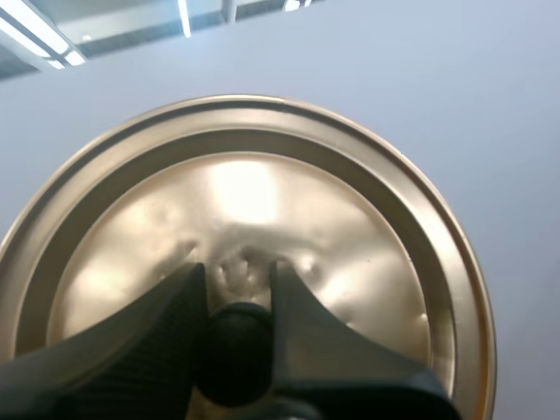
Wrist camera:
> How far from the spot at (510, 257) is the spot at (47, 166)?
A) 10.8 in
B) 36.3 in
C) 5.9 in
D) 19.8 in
D
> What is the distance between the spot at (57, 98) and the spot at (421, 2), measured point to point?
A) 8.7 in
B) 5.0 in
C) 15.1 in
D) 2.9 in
C
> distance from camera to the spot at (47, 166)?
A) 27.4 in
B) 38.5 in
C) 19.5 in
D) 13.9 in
D
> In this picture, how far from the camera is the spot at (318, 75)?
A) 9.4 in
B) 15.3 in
B
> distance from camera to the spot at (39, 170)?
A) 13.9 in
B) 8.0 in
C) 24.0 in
A
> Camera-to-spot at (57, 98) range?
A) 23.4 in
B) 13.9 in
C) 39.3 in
B
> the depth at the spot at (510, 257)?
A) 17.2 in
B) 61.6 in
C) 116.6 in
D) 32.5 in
A
